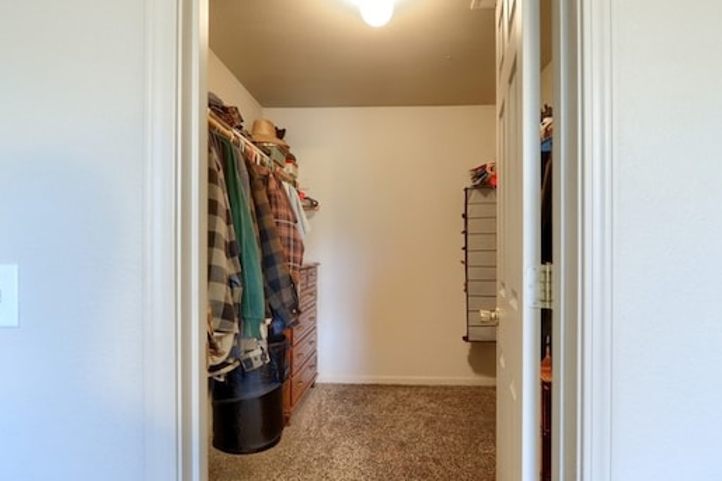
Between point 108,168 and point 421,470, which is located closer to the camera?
point 108,168

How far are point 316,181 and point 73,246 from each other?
2797 millimetres

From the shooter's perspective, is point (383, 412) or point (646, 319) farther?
point (383, 412)

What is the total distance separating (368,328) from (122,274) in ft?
9.33

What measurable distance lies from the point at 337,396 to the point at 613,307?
9.03 feet

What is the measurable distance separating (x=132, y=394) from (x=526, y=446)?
2.54ft

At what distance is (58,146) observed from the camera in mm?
721

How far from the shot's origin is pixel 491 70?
8.80ft

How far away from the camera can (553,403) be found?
0.74 m

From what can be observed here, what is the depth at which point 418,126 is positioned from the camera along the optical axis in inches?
135

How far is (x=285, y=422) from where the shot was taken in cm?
254

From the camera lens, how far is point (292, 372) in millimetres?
2652

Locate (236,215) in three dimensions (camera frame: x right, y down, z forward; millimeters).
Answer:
(-507, -101, 1653)

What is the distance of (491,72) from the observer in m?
2.71

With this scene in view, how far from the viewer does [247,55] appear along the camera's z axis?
2561mm

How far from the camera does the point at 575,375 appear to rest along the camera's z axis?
0.67 meters

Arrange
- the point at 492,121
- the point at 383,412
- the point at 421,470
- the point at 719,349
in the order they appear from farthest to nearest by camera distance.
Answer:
the point at 492,121
the point at 383,412
the point at 421,470
the point at 719,349

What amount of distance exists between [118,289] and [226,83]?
2388 mm

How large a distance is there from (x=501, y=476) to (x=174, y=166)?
4.13 ft

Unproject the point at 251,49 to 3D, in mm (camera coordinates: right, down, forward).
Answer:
(-661, -1155, 2491)

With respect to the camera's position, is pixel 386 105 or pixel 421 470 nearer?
pixel 421 470

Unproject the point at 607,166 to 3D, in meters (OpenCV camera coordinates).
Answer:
(0.41, -0.12, 0.66)

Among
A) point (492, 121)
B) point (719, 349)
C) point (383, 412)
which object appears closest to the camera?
point (719, 349)
